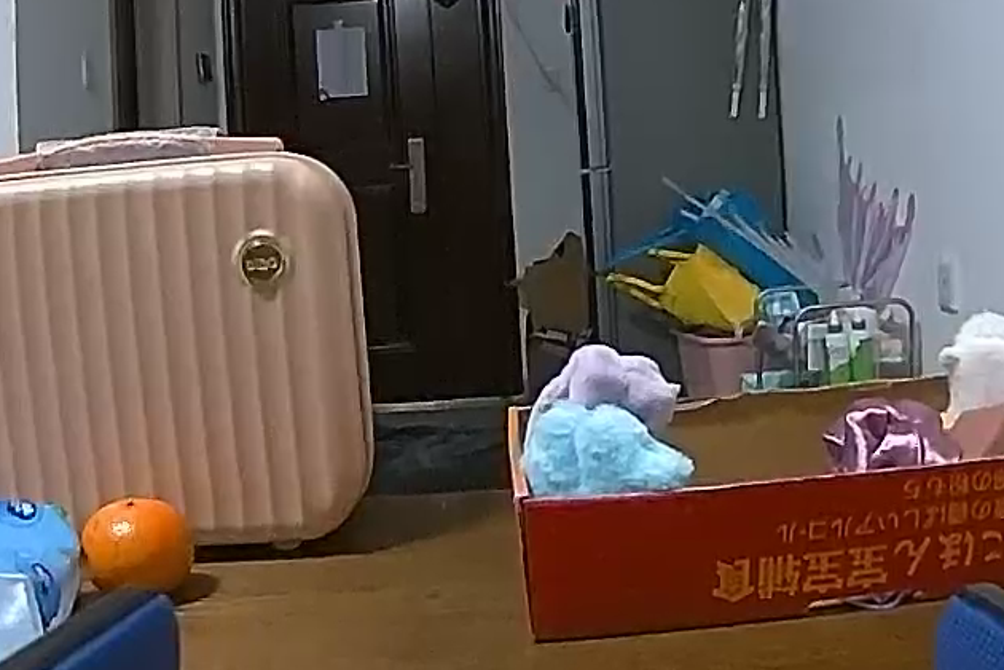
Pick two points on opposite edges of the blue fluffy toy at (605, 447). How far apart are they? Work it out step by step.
Physical size ≈ 7.1 cm
Edge pixels: (523, 450), (669, 446)
Apparent size = √((669 - 523)² + (450 - 446)²) = 146 px
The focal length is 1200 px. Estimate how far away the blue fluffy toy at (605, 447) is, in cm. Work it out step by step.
Depth = focal length · physical size / apparent size = 1200 · 7.1 / 146 = 58.4 cm
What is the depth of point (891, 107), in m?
2.339
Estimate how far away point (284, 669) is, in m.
0.519
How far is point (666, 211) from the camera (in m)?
3.276
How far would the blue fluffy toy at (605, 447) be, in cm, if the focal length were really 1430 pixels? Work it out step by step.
Depth = focal length · physical size / apparent size = 1430 · 7.1 / 146 = 69.5 cm
